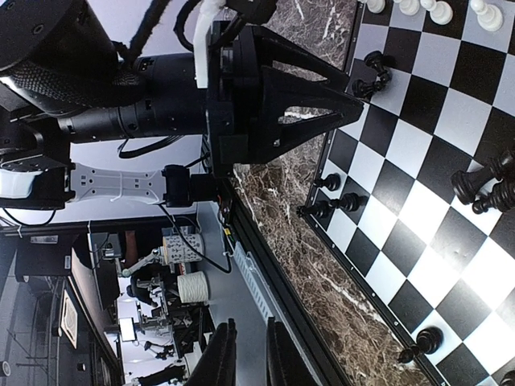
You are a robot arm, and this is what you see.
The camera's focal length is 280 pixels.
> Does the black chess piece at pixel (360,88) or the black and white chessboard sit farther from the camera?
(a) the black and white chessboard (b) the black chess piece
(b)
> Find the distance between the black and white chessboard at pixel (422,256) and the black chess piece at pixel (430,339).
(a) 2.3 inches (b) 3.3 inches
(a)
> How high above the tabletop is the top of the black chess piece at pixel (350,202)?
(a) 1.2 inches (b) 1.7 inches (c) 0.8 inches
(b)
